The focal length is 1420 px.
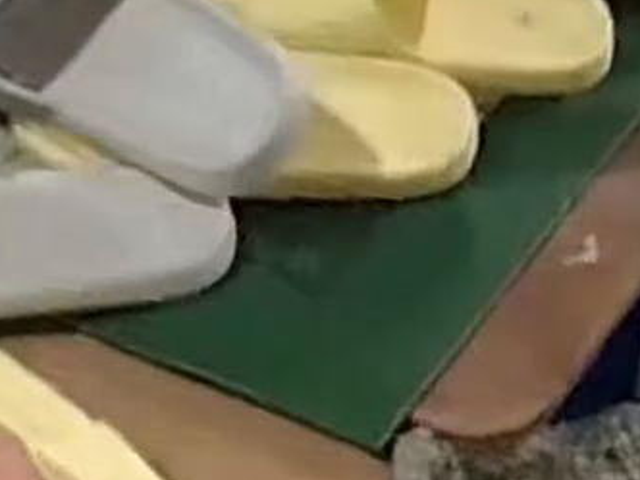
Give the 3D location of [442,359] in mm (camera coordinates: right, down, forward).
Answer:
(62, 60, 717)

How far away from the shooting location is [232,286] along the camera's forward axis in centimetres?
76.2

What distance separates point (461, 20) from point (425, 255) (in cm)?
18.5

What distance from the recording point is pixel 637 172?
845mm

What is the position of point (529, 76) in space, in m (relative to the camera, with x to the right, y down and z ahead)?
(0.128, -0.100, 0.865)

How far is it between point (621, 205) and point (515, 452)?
19.1cm

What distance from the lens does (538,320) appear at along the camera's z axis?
2.417 ft

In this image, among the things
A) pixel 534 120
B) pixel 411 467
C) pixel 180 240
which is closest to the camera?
pixel 411 467

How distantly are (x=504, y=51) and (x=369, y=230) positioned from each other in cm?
16.2

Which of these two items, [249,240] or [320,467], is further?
[249,240]

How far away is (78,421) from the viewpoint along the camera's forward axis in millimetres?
669

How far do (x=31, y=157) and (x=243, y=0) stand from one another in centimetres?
15.3

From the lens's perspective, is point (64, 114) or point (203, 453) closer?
point (203, 453)

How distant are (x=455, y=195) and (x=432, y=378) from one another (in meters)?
0.147

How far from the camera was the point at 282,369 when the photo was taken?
72.2 cm

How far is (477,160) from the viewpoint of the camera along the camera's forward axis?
2.733ft

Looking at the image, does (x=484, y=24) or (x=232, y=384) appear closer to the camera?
(x=232, y=384)

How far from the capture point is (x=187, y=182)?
2.533 feet

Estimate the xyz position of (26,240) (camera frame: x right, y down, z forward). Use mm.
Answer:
(-152, 0, 769)

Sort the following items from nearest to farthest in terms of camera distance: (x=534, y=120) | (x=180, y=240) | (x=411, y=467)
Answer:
1. (x=411, y=467)
2. (x=180, y=240)
3. (x=534, y=120)

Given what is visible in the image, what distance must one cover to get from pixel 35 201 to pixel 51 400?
145mm

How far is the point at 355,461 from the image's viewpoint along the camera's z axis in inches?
26.85

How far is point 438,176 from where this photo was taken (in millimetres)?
811
